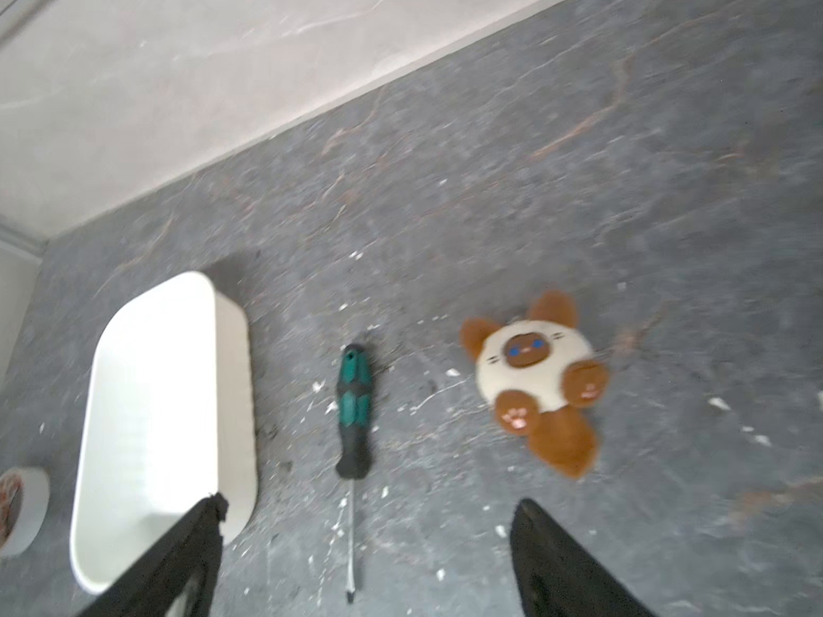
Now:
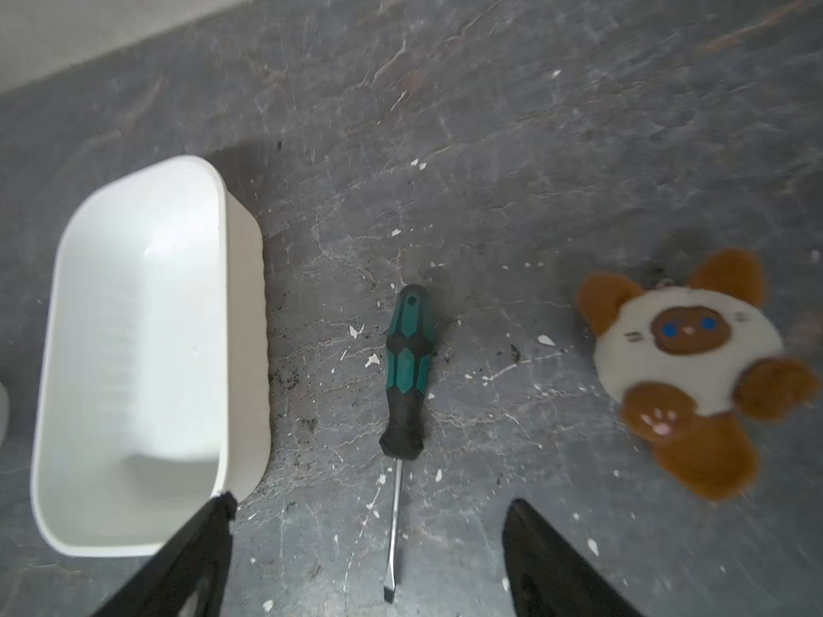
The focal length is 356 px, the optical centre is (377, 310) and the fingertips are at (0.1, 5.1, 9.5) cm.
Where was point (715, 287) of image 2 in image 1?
[543, 317]
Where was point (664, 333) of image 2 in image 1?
[511, 354]
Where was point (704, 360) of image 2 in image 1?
[538, 369]
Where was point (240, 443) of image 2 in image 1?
[229, 482]
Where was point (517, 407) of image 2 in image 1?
[437, 427]
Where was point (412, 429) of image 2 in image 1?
[358, 455]
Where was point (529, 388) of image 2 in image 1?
[444, 411]
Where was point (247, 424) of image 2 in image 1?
[235, 467]
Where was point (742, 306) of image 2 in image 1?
[560, 328]
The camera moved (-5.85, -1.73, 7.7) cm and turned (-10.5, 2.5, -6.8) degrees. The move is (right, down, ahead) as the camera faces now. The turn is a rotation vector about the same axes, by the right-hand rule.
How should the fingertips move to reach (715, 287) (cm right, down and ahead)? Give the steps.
Same point in image 1: (543, 317)
Lens distortion: small
Without the rotation = (543, 317) rotated by (10.5, -2.5, 6.8) degrees = (528, 271)
Parallax in x = 528 - 715 = -187 px
Pixels from centre = 528 - 377 = 151 px
Depth = (focal length * move right - pixels from centre * move ahead) / parallax = (356 * (-5.85) - 151 * 7.7) / (-187) = (-2082.6 - 1162.7) / (-187) = -3245.3 / (-187) = 17.4 cm
Right of the camera = (x - centre x) * depth / focal length = (715 - 377) * 17.4 / 356 = 16.5 cm
Down from the camera = (y - centre y) * depth / focal length = (287 - 310) * 17.4 / 356 = -1.1 cm
Offset = (right, down, depth) - fingertips = (16.5, -1.1, 17.4) - (0.1, 5.1, 9.5) = (16.4, -6.2, 7.9) cm
Between the fingers? no
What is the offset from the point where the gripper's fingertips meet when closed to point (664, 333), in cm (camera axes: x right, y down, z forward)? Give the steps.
Same point in image 1: (511, 354)
Lens distortion: small
Without the rotation = (511, 354) rotated by (10.5, -2.5, 6.8) degrees = (490, 303)
Parallax in x = 490 - 664 = -174 px
Pixels from centre = 490 - 377 = 113 px
Depth = (focal length * move right - pixels from centre * move ahead) / parallax = (356 * (-5.85) - 113 * 7.7) / (-174) = (-2082.6 - 870.1) / (-174) = -2952.7 / (-174) = 17.0 cm
Right of the camera = (x - centre x) * depth / focal length = (664 - 377) * 17.0 / 356 = 13.7 cm
Down from the camera = (y - centre y) * depth / focal length = (333 - 310) * 17.0 / 356 = 1.1 cm
Offset = (right, down, depth) - fingertips = (13.7, 1.1, 17.0) - (0.1, 5.1, 9.5) = (13.6, -4.0, 7.5) cm
Between the fingers? no
